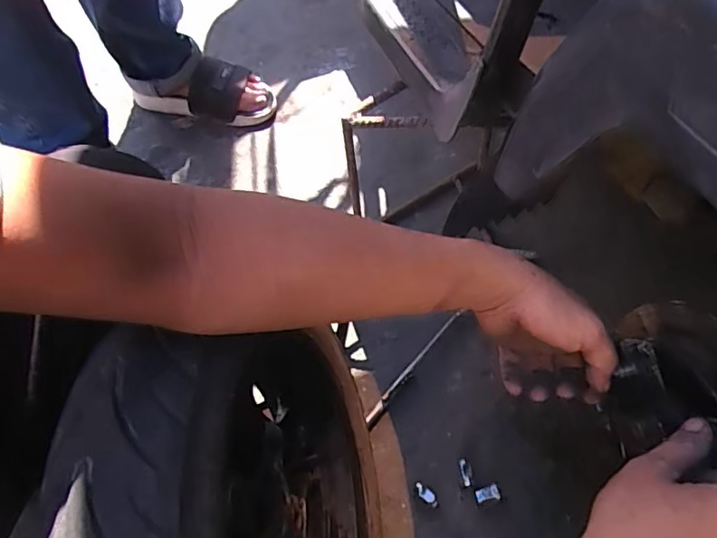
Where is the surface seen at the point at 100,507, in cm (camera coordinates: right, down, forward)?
(-12.1, 11.1, 25.3)

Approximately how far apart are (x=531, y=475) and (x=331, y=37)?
0.830 meters

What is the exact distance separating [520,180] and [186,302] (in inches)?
10.42

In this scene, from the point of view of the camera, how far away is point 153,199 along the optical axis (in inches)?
10.81

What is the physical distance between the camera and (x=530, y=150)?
0.389m

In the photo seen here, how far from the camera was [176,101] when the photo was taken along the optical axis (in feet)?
2.965

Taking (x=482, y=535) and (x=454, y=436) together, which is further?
(x=454, y=436)

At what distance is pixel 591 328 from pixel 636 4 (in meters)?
0.199

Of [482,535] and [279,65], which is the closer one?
[482,535]

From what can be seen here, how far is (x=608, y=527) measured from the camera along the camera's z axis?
12.17 inches

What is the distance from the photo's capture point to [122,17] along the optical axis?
763 mm

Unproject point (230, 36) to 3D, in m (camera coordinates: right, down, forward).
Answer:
(-0.244, -0.442, 1.031)

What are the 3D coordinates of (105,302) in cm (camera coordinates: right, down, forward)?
(-12.2, 1.6, 26.0)

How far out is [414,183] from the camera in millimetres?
920

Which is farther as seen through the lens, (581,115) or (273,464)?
(273,464)

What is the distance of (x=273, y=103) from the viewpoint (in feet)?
3.075

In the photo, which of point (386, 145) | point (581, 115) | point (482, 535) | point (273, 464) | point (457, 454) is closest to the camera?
point (581, 115)

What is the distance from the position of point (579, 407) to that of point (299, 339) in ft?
1.169

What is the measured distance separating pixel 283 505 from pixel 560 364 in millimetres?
259

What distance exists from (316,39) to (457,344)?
666 mm

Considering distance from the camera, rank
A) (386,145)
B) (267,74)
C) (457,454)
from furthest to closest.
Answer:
(267,74)
(386,145)
(457,454)

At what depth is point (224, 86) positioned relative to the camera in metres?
0.891

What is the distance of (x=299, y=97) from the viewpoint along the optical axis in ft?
3.145
